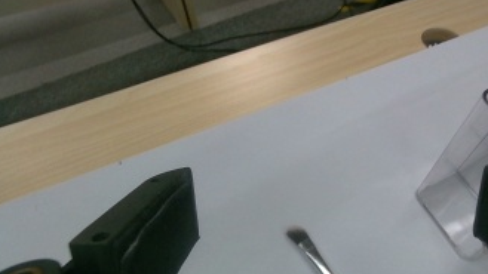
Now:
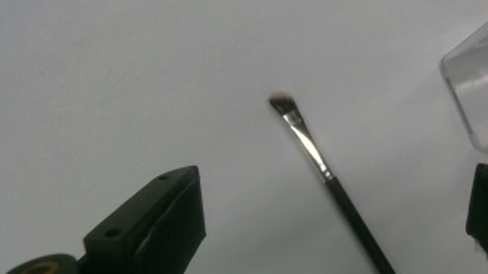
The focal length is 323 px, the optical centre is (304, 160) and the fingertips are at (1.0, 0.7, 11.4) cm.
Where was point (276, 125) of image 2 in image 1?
[293, 252]
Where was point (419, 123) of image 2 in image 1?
[409, 242]
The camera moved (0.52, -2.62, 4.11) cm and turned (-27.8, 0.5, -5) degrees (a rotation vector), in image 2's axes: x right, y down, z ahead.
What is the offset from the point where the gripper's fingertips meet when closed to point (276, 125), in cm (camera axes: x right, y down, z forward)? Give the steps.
Match in image 1: (293, 252)
Lens distortion: small
Without the rotation = (293, 252) rotated by (27.8, -0.5, 5) degrees = (289, 91)
Shift in y = 91 - 125 = -34 px
Pixels from centre = 91 - 160 = -69 px
Depth = (focal length * move down - pixels from centre * move ahead) / shift = (323 * (-2.62) - (-69) * 4.11) / (-34) = (-846.26 - (-283.59)) / (-34) = -562.67 / (-34) = 16.5 cm
Right of the camera = (x - centre x) * depth / focal length = (276 - 304) * 16.5 / 323 = -1.4 cm
Down from the camera = (y - centre y) * depth / focal length = (125 - 160) * 16.5 / 323 = -1.8 cm
From the fingertips = (right, down, depth) - fingertips = (-1.4, -1.8, 16.5) - (1.0, 0.7, 11.4) = (-2.4, -2.5, 5.1) cm
Between the fingers? no
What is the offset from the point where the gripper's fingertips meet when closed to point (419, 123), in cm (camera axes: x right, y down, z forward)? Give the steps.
Match in image 1: (409, 242)
Lens distortion: small
Without the rotation = (409, 242) rotated by (27.8, -0.5, 5) degrees = (404, 91)
Shift in y = 91 - 123 = -32 px
Pixels from centre = 91 - 160 = -69 px
Depth = (focal length * move down - pixels from centre * move ahead) / shift = (323 * (-2.62) - (-69) * 4.11) / (-32) = (-846.26 - (-283.59)) / (-32) = -562.67 / (-32) = 17.6 cm
Right of the camera = (x - centre x) * depth / focal length = (419 - 304) * 17.6 / 323 = 6.3 cm
Down from the camera = (y - centre y) * depth / focal length = (123 - 160) * 17.6 / 323 = -2.0 cm
From the fingertips = (right, down, depth) - fingertips = (6.3, -2.0, 17.6) - (1.0, 0.7, 11.4) = (5.3, -2.7, 6.2) cm
Between the fingers? no
